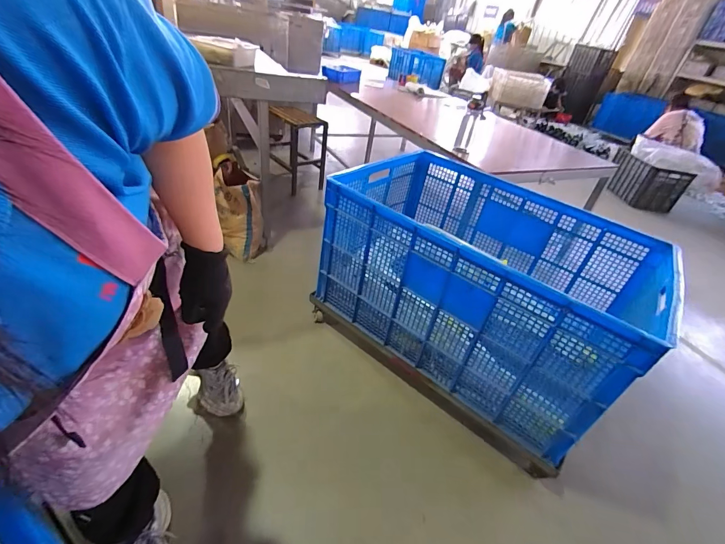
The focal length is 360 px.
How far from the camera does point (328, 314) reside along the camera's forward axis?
1540 mm

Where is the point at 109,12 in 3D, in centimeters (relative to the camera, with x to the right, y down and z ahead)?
(-11.7, -12.0, 16.6)

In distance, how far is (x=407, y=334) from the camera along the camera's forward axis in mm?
1296

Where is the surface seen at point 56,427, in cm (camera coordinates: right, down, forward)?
(-41.7, 21.2, 48.7)

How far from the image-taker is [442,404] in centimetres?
128.8

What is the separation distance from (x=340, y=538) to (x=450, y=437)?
447 mm

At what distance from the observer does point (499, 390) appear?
1.135m

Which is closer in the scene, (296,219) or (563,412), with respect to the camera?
(563,412)

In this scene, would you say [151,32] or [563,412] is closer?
[151,32]

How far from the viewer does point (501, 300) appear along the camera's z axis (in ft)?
3.226

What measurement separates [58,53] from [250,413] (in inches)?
48.07

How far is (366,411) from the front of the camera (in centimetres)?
125.4

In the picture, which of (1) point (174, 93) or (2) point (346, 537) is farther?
(2) point (346, 537)

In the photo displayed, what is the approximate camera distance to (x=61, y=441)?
1.627 feet

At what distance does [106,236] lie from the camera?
20.3cm

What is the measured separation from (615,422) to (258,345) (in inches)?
57.27

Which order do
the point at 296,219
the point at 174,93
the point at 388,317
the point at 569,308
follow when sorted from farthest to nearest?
the point at 296,219
the point at 388,317
the point at 569,308
the point at 174,93

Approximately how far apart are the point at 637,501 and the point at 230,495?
4.066 feet

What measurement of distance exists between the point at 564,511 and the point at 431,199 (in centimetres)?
132.0

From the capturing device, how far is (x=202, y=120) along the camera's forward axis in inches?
12.45

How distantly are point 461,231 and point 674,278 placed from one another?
0.858 meters

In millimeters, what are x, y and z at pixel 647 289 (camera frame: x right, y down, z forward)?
(1044, 65, 1309)

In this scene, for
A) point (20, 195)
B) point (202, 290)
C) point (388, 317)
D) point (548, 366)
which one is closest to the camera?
point (20, 195)
